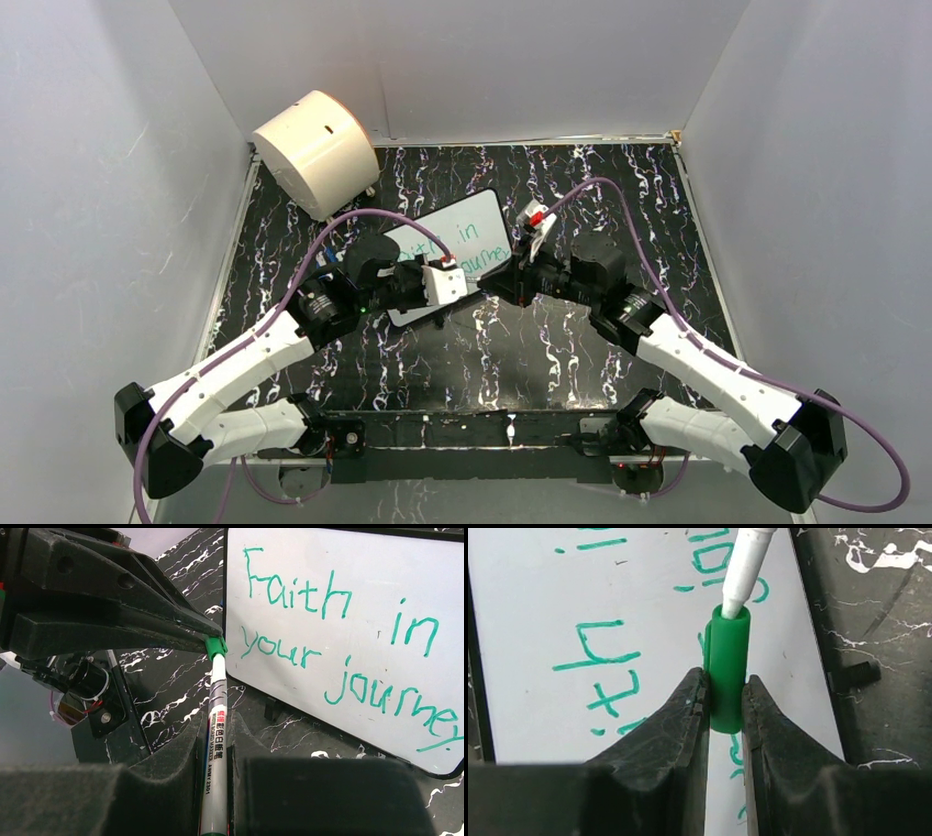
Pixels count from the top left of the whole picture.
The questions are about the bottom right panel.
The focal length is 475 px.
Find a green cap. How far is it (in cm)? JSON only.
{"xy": [726, 670], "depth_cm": 13.5}
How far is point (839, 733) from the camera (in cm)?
31.5
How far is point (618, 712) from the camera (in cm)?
25.4
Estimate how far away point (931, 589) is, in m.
0.311
